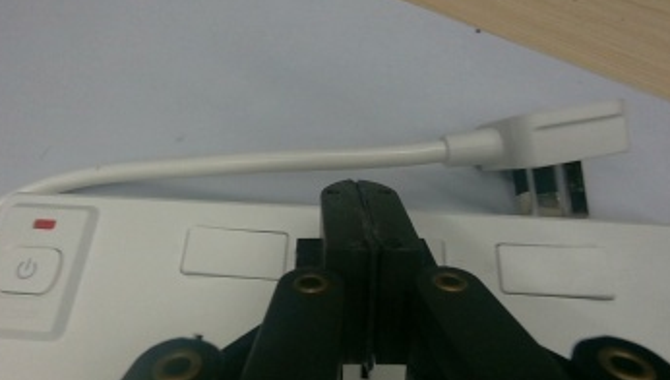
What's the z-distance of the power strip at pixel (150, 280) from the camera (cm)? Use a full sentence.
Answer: Relative to the camera, the power strip at pixel (150, 280) sits at a depth of 11.5 centimetres.
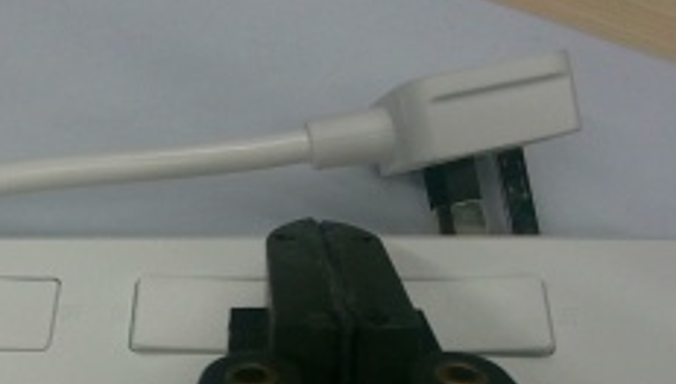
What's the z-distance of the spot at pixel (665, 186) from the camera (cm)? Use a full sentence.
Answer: Relative to the camera, the spot at pixel (665, 186) sits at a depth of 15.7 centimetres.
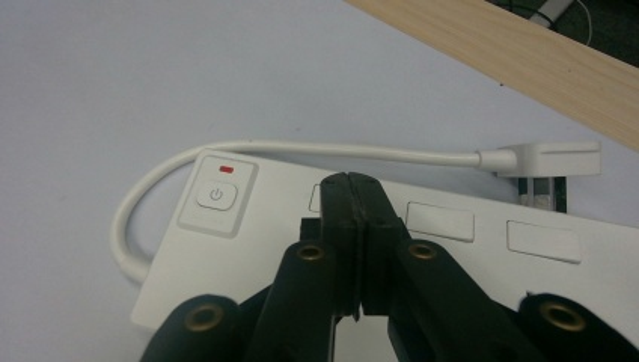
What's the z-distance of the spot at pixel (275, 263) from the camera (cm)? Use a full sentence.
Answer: Relative to the camera, the spot at pixel (275, 263) sits at a depth of 14.0 centimetres.
